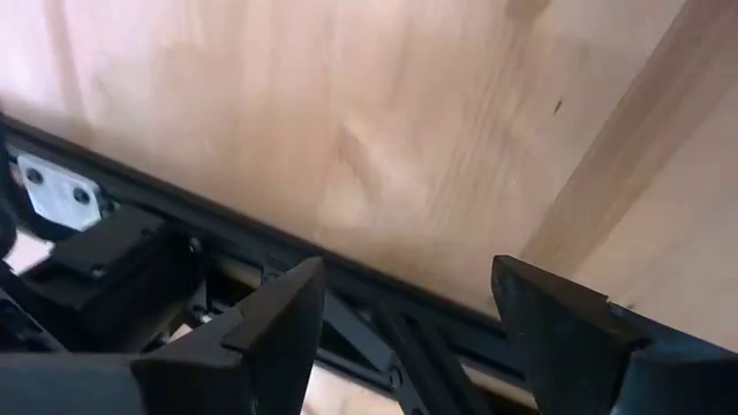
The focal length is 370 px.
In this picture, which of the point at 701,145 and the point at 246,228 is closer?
the point at 701,145

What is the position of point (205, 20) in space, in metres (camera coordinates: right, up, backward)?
(-0.067, 0.078, -0.151)

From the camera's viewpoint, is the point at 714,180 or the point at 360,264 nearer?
the point at 714,180

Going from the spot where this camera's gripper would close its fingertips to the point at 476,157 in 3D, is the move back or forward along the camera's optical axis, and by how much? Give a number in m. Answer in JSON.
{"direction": "forward", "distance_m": 0.037}

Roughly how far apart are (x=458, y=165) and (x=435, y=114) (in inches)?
0.89

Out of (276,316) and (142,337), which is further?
(142,337)

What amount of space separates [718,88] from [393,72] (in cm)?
10.2

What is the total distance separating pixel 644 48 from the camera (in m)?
0.113

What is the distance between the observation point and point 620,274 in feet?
0.503

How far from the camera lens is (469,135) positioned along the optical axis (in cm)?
14.3

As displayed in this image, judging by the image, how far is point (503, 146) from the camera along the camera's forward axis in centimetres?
14.1

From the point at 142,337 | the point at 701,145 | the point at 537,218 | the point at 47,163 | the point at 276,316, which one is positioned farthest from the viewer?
the point at 47,163

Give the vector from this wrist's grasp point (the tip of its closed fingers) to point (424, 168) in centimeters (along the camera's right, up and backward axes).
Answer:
(1.2, 3.7, -4.6)

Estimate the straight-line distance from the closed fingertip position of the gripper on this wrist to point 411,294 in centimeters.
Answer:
7.8

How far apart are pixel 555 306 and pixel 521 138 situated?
80mm

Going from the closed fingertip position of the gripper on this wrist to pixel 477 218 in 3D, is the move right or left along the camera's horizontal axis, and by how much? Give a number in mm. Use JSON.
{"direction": "right", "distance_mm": 35}

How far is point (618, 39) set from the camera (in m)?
0.114

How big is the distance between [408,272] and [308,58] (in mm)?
108

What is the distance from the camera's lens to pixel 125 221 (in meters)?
0.167

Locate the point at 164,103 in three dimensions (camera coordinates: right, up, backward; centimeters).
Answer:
(-10.0, 5.2, -17.8)

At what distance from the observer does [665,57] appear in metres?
0.112

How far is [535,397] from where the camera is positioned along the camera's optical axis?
8.4 cm

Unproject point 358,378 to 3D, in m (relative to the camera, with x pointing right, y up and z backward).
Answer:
(-0.008, -0.096, -0.214)

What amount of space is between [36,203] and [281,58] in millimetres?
183

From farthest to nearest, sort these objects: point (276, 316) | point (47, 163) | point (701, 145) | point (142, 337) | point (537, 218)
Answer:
1. point (47, 163)
2. point (142, 337)
3. point (537, 218)
4. point (701, 145)
5. point (276, 316)

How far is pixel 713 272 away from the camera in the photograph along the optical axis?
0.142 m

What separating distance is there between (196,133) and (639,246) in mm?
201
